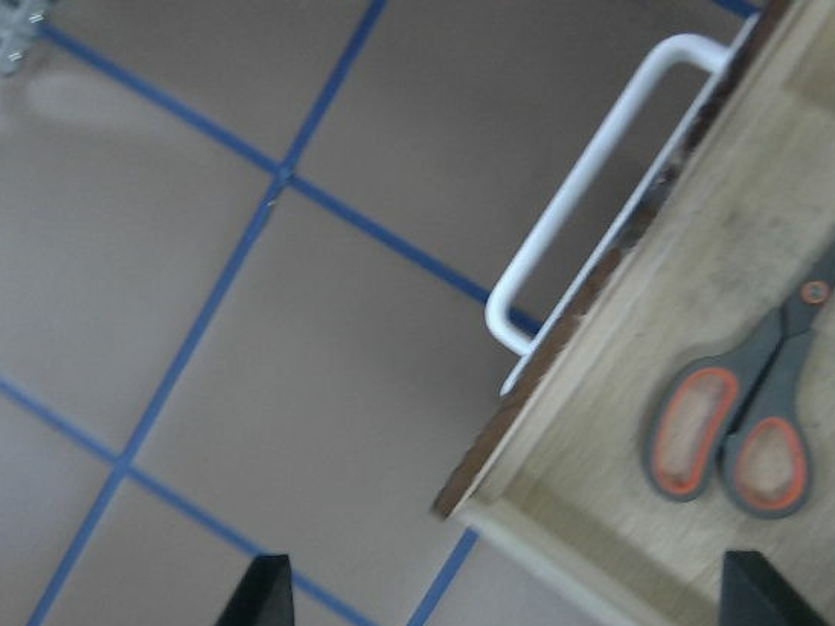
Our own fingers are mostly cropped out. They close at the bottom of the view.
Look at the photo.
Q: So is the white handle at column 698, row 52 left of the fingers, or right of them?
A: right
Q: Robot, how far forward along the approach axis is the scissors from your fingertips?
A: 18.7 cm
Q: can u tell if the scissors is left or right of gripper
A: right
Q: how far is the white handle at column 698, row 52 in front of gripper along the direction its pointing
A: 17.2 cm
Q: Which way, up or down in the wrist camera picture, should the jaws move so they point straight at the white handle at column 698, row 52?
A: up
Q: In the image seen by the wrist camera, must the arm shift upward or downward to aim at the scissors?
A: up
